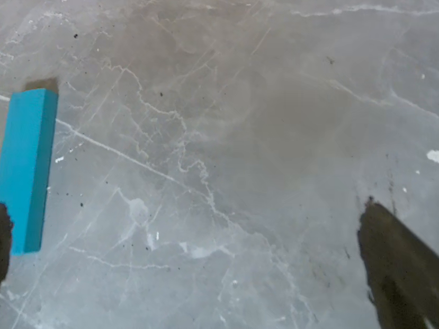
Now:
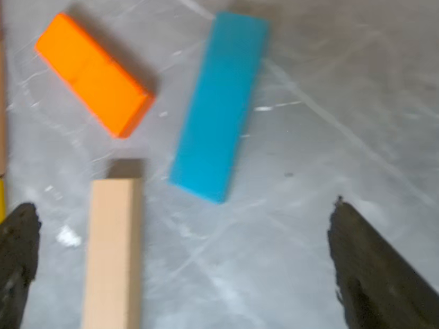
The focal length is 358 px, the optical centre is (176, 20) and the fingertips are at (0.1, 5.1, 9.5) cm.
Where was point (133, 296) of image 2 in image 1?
out of view
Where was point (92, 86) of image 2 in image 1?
out of view
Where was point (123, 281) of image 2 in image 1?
out of view
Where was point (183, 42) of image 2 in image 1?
out of view
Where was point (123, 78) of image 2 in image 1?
out of view
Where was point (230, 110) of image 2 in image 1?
[27, 172]
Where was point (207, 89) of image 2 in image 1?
[8, 161]
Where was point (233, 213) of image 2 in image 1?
[45, 259]
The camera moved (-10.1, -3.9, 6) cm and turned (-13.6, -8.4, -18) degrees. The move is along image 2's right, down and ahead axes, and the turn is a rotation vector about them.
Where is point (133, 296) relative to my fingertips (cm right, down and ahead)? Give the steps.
Same point in image 1: out of view, so can't triangulate
Depth by eye ≈ 17.7 cm
Right of the camera ≈ -2.2 cm
Down from the camera ≈ 12.8 cm
From the fingertips = (right, down, depth) − fingertips = (-2.2, 12.8, 17.7) − (0.1, 5.1, 9.5) = (-2.3, 7.7, 8.2) cm
Between the fingers? no
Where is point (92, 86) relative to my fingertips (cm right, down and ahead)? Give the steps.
Same point in image 1: out of view, so can't triangulate
Depth by eye ≈ 21.6 cm
Right of the camera ≈ -5.1 cm
Down from the camera ≈ 3.7 cm
From the fingertips = (right, down, depth) − fingertips = (-5.1, 3.7, 21.6) − (0.1, 5.1, 9.5) = (-5.2, -1.4, 12.1) cm
Between the fingers? no
